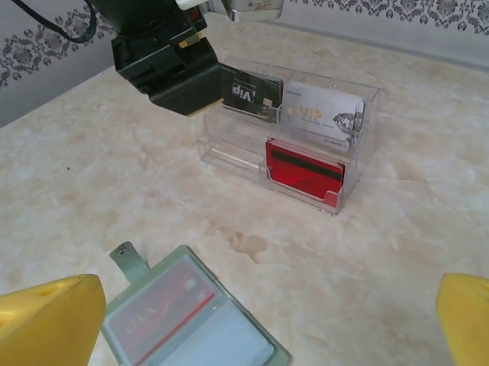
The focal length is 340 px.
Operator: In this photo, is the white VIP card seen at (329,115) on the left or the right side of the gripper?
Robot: Right.
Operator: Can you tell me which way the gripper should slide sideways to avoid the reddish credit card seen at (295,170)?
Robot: Left.
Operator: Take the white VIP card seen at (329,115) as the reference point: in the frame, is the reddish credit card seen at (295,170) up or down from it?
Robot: Down.
